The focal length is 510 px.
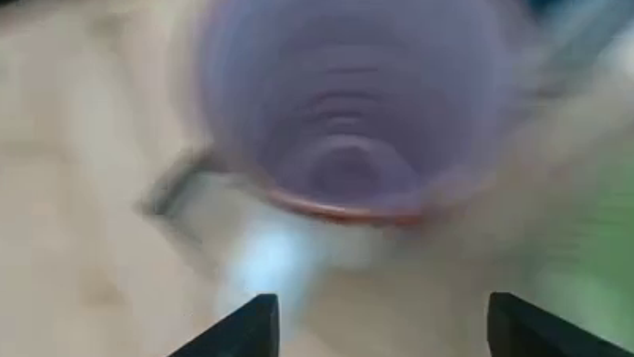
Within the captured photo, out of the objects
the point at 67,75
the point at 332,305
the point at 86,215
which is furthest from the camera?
the point at 67,75

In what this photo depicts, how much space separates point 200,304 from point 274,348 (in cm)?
27.3

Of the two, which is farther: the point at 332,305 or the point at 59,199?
the point at 59,199

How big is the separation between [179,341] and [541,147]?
29.7 centimetres

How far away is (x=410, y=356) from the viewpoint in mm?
333

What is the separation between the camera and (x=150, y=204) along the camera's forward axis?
383mm

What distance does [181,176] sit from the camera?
39.0 cm

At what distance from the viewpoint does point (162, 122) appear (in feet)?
1.339

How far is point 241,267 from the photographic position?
14.24 inches

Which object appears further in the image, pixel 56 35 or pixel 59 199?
pixel 56 35

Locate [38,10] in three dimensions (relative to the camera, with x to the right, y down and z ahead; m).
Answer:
(-0.232, -0.139, 0.454)

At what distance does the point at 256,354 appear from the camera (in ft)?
0.274

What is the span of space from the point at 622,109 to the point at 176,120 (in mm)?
345

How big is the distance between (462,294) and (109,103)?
30.4cm

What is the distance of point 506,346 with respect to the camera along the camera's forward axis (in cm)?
9.2

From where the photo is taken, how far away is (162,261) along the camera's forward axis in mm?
366

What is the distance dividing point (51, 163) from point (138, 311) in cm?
13.7

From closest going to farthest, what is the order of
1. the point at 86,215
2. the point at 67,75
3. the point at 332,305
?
the point at 332,305
the point at 86,215
the point at 67,75

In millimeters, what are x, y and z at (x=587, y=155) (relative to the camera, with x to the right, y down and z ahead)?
(203, -17, 378)

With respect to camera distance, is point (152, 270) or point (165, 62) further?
point (165, 62)

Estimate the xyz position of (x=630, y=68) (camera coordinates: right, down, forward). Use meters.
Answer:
(0.249, -0.087, 0.405)

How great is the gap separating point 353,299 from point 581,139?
211 millimetres

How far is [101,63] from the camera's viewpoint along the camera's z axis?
431 mm
